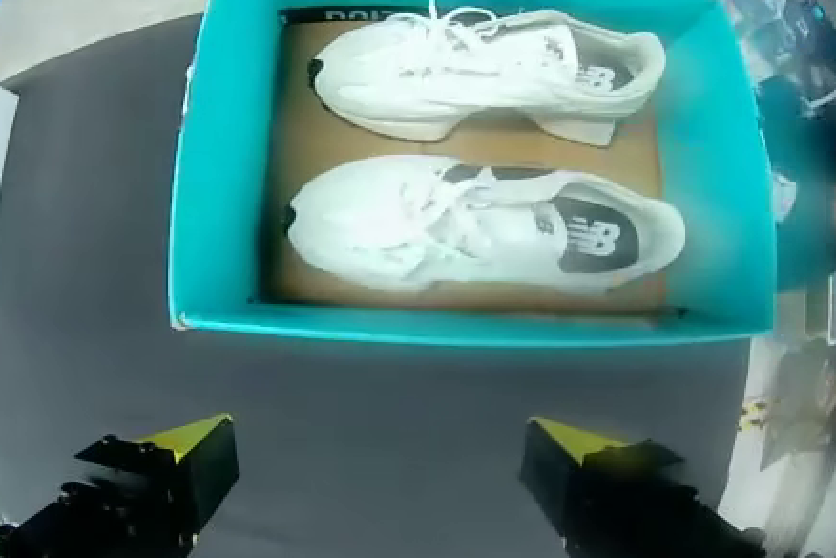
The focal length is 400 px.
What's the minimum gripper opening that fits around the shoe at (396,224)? 7.7 cm
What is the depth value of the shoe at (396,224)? 25.6 cm
